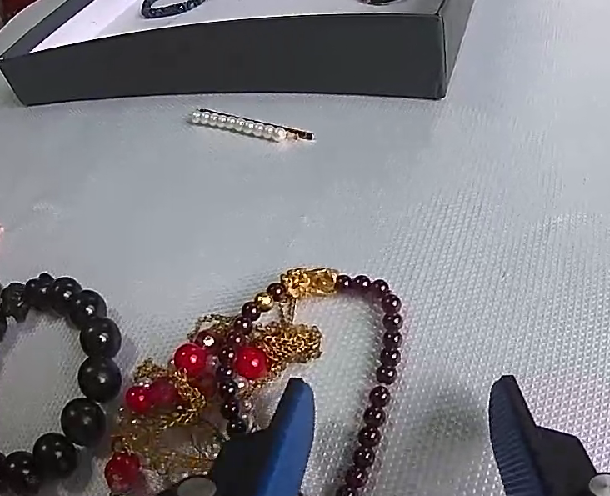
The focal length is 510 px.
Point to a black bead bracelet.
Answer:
(29,381)

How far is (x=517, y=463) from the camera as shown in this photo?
0.276 feet

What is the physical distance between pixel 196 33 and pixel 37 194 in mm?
112

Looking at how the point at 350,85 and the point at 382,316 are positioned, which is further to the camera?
the point at 350,85

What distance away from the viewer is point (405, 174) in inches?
7.25

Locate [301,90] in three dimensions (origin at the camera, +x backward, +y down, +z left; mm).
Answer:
(-232, -73, 3)

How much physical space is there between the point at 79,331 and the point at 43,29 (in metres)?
0.26

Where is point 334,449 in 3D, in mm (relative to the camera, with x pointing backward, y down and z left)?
(-127, 52, -6)

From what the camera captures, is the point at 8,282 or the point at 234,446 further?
the point at 8,282

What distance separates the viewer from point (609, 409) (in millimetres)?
112

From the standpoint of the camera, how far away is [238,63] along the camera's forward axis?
231 mm

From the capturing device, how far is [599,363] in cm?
12.1

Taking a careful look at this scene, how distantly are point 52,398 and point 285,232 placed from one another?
102mm

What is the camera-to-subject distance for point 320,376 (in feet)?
0.46

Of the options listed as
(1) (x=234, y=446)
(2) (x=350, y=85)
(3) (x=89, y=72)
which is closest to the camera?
(1) (x=234, y=446)

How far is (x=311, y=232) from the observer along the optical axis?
6.93 inches

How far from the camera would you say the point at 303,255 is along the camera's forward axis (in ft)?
0.56

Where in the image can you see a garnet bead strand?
(379, 381)

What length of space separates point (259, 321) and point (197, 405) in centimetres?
3.5
